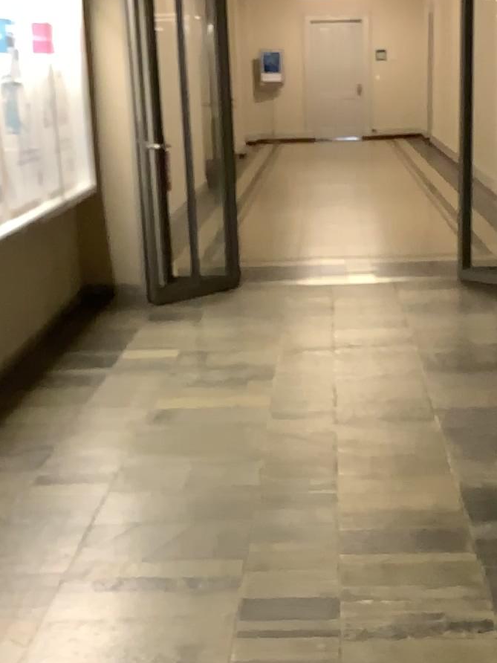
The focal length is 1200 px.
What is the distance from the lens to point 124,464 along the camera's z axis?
486cm

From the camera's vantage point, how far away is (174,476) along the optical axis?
15.4 ft

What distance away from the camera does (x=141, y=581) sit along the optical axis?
12.4ft

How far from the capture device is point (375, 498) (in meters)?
4.37

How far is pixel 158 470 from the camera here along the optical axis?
4.78m
